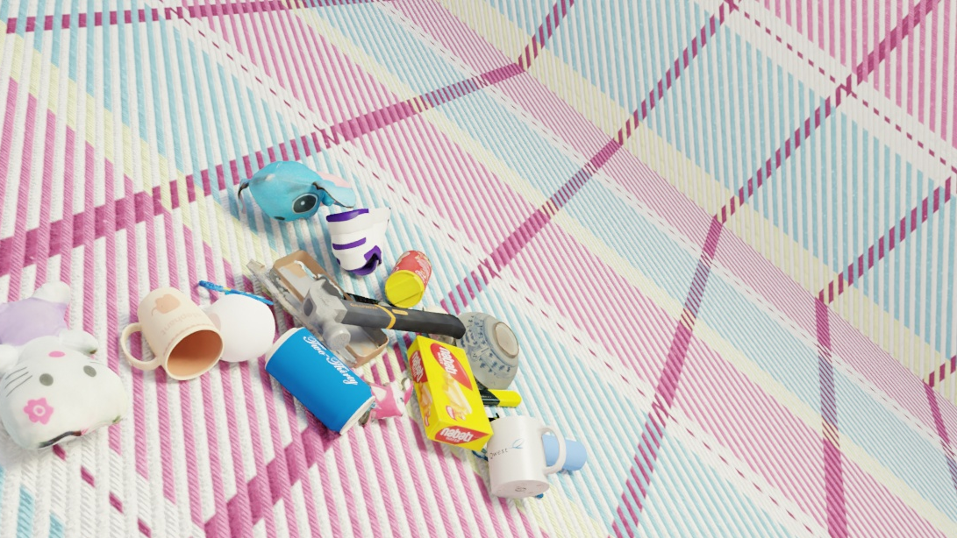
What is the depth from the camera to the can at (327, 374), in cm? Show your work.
Edge pixels: (276, 341), (365, 422)
Physical span across the line of sight ≈ 16.4 cm
Span in pixels = √((365 − 276)² + (422 − 341)²) = 120 px
Focal length ≈ 800 px
Depth = focal length × physical span / span in pixels = 800 × 16.4 / 120 = 109.3 cm
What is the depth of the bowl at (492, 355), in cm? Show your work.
Edge pixels: (488, 314), (488, 388)
Physical span across the line of sight ≈ 12.6 cm
Span in pixels = 388 − 314 = 74 px
Depth = focal length × physical span / span in pixels = 800 × 12.6 / 74 = 136.2 cm
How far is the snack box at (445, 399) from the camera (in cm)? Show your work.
Edge pixels: (427, 337), (464, 448)
Physical span across the line of sight ≈ 17.8 cm
Span in pixels = √((464 − 427)² + (448 − 337)²) = 117 px
Depth = focal length × physical span / span in pixels = 800 × 17.8 / 117 = 121.7 cm
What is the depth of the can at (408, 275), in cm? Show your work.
Edge pixels: (424, 253), (394, 305)
Physical span across the line of sight ≈ 10.5 cm
Span in pixels = √((424 − 394)² + (305 − 253)²) = 60 px
Depth = focal length × physical span / span in pixels = 800 × 10.5 / 60 = 140.0 cm
